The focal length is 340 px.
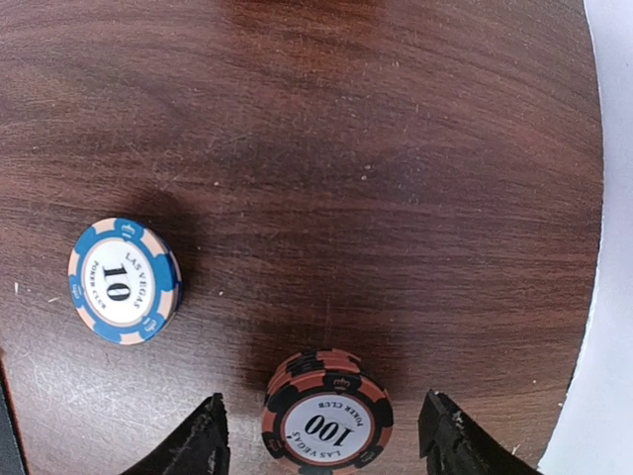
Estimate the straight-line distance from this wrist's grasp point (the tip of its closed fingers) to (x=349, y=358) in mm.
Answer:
19

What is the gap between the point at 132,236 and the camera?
0.293 ft

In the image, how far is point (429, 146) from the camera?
108mm

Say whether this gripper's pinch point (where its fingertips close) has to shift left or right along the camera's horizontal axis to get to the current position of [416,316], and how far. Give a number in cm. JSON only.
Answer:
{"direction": "right", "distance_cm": 3.1}

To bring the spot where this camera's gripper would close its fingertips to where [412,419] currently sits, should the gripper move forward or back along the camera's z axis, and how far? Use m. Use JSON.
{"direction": "forward", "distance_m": 0.018}

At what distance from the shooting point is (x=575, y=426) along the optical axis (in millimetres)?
112

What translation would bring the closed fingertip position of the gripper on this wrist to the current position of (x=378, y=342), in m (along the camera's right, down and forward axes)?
(0.017, -0.018, 0.016)

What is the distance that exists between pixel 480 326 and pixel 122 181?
13.7 cm

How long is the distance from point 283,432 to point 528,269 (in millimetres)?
104

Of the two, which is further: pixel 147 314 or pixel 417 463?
pixel 417 463

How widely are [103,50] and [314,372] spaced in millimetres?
140

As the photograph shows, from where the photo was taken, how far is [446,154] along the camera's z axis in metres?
0.108

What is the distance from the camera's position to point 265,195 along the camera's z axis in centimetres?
10.5

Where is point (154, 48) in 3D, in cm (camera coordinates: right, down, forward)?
(-6.2, -6.9, 10.1)

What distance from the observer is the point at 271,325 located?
0.106m

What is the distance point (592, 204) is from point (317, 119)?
122 mm

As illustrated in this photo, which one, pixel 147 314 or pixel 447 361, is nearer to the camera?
pixel 147 314

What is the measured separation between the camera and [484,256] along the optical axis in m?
0.110

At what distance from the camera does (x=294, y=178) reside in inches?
4.14

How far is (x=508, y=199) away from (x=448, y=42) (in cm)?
6.4

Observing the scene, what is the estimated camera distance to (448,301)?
109 mm

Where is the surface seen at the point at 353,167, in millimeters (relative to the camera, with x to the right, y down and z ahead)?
(10, -22, 106)

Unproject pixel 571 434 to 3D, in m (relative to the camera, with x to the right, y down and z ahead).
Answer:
(0.123, 0.098, 0.112)

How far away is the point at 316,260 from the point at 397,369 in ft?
0.157
